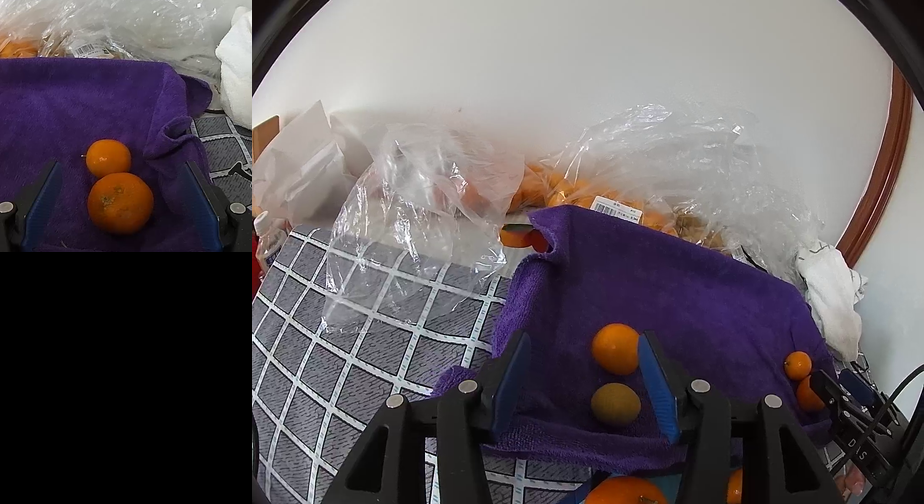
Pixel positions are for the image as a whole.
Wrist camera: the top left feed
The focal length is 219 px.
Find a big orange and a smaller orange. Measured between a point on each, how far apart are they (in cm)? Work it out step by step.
Big orange: at (119, 204), depth ≈ 11.6 cm
Smaller orange: at (109, 158), depth ≈ 14.8 cm
Difference in the image plane ≈ 2.2 cm
Depth difference = 14.8 − 11.6 = 3.2 cm
Straight-line distance = √(difference in the image plane² + depth difference²) = √(2.2² + 3.2²) = 3.9 cm
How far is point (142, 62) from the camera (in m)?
0.243
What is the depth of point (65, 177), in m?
0.157
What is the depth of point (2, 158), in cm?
16.9
